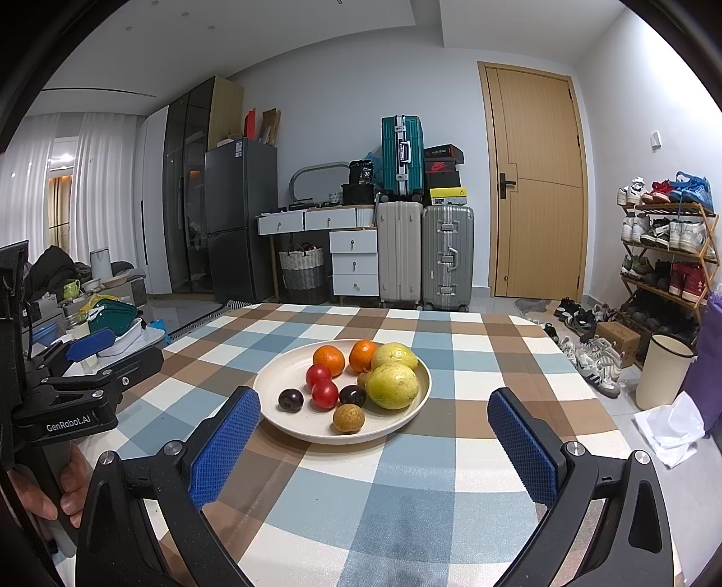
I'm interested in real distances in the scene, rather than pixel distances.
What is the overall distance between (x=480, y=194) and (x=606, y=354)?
71.26 inches

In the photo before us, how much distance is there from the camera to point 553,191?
2.138 metres

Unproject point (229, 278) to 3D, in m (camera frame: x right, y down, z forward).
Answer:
(-1.442, -0.341, 2.497)

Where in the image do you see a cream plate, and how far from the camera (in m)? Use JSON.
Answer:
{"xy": [275, 375], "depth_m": 0.360}

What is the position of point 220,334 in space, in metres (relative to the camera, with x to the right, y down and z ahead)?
(-0.336, 0.047, 0.540)

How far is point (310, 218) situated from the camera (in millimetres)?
2171

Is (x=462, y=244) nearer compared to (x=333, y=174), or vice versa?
(x=462, y=244)

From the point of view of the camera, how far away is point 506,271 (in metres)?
2.481

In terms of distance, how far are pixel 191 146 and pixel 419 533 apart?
11.966 feet

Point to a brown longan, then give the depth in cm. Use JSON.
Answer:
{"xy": [349, 418], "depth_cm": 26.6}

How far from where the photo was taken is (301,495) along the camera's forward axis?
199 millimetres

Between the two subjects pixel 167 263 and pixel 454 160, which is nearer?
pixel 454 160

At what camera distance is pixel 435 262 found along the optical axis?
2.051 metres

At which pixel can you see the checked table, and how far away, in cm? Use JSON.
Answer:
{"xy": [406, 497], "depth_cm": 19.9}

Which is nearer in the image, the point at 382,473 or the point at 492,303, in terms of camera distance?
the point at 382,473

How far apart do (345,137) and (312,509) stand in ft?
9.473

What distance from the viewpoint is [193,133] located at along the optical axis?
2.197 metres

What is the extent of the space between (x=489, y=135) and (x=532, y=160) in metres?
0.487

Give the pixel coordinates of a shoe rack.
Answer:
(668, 253)

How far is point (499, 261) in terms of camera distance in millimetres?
2462

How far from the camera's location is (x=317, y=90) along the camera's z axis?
222.6 cm

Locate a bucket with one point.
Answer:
(664, 375)
